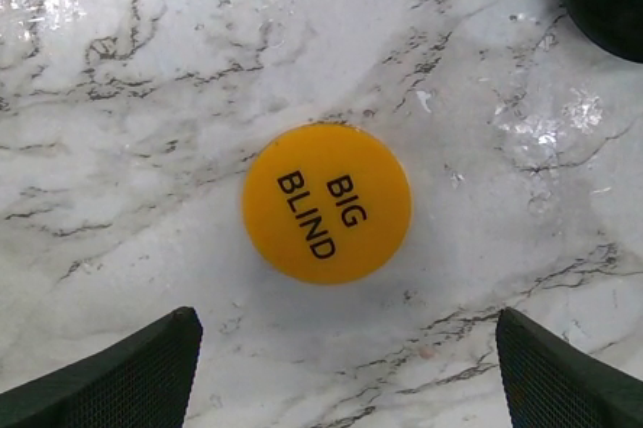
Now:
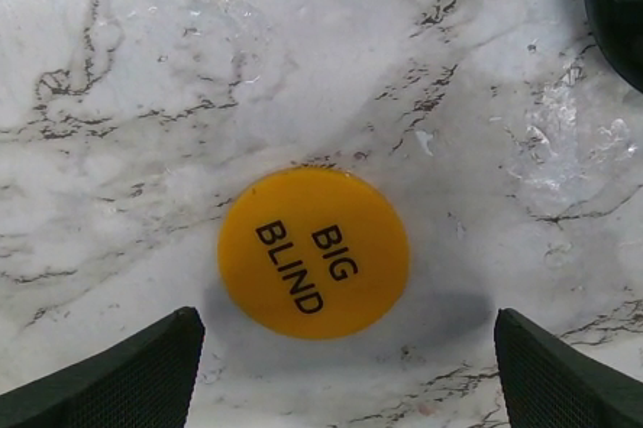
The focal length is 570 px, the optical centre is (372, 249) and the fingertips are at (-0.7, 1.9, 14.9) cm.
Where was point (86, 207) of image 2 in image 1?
[123, 163]
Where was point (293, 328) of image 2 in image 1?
[308, 273]
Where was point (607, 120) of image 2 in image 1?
[577, 81]
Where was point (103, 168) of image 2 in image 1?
[141, 126]
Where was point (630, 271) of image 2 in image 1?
[602, 216]
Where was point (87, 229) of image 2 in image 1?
[124, 183]
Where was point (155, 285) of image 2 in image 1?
[183, 236]
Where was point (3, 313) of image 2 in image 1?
[40, 266]
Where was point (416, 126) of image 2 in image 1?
[416, 86]
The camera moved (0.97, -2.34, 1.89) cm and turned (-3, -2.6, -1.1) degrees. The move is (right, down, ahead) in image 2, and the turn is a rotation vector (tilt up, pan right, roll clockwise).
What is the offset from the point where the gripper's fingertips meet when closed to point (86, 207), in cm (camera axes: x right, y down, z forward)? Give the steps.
Match in image 1: (123, 163)
Lens distortion: small
Corrected for the turn = (123, 163) rotated by (3, 2.6, 1.1) degrees = (153, 130)
Disparity in y = 130 - 207 = -77 px
Pixels from centre = 130 - 249 = -119 px
Depth = (focal length · move down - pixels from centre · move ahead) / disparity = (570 · (-2.34) - (-119) · 1.89) / (-77) = (-1333.8 - (-224.91)) / (-77) = -1108.89 / (-77) = 14.4 cm
Right of the camera = (x - centre x) · depth / focal length = (86 - 372) · 14.4 / 570 = -7.2 cm
Down from the camera = (y - centre y) · depth / focal length = (207 - 249) · 14.4 / 570 = -1.1 cm
From the fingertips = (right, down, depth) - fingertips = (-7.2, -1.1, 14.4) - (-0.7, 1.9, 14.9) = (-6.5, -3.0, -0.5) cm
If I closed now, would that point be between the fingertips? no
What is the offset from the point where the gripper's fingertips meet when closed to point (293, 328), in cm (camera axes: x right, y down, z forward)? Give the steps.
Match in image 1: (308, 273)
Lens distortion: small
Corrected for the turn = (308, 273) rotated by (3, 2.6, 1.1) degrees = (334, 242)
Disparity in y = 242 - 328 = -86 px
Pixels from centre = 242 - 249 = -7 px
Depth = (focal length · move down - pixels from centre · move ahead) / disparity = (570 · (-2.34) - (-7) · 1.89) / (-86) = (-1333.8 - (-13.23)) / (-86) = -1320.57 / (-86) = 15.4 cm
Right of the camera = (x - centre x) · depth / focal length = (293 - 372) · 15.4 / 570 = -2.1 cm
Down from the camera = (y - centre y) · depth / focal length = (328 - 249) · 15.4 / 570 = 2.1 cm
From the fingertips = (right, down, depth) - fingertips = (-2.1, 2.1, 15.4) - (-0.7, 1.9, 14.9) = (-1.4, 0.2, 0.5) cm
If I closed now, would that point be between the fingertips? yes
